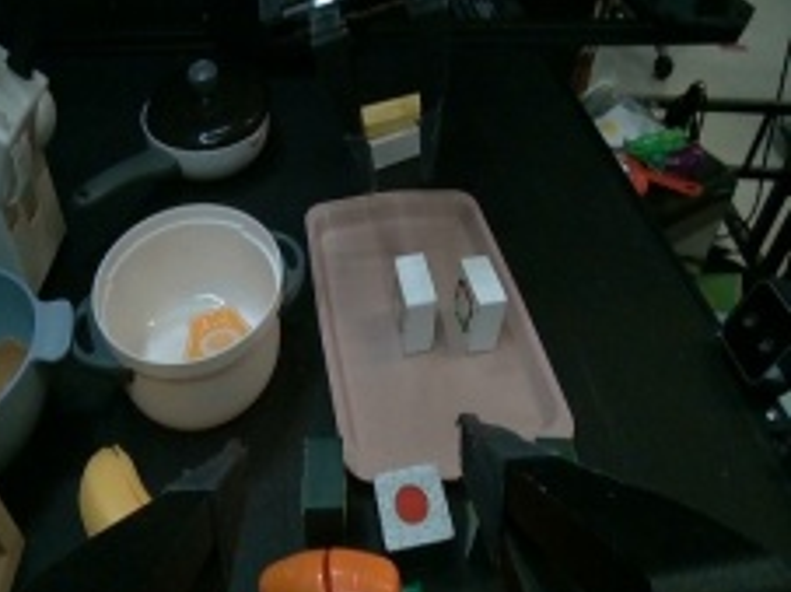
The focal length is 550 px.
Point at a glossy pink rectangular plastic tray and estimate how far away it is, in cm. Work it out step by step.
Position in the image: (393, 408)
Opposite edges: (327, 352), (527, 315)
Apparent size = sqrt((527 - 327)^2 + (352 - 315)^2) = 203 px
Real size ≈ 14.1 cm
Distance = focal length * real size / apparent size = 550 * 14.1 / 203 = 38.2 cm
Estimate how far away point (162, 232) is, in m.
0.369
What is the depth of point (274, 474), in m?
0.325
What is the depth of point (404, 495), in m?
0.291
